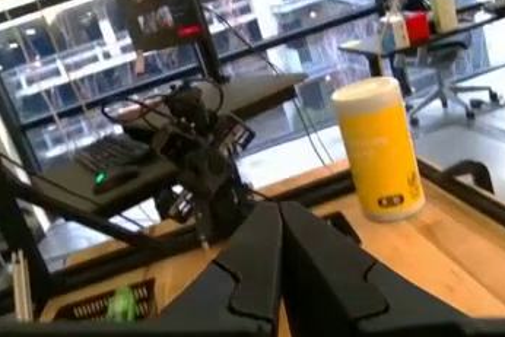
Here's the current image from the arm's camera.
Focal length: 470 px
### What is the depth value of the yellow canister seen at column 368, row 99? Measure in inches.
27.7 inches

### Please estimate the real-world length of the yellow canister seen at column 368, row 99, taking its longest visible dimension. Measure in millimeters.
224 millimeters

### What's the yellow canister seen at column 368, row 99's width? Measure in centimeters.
10.0 centimeters

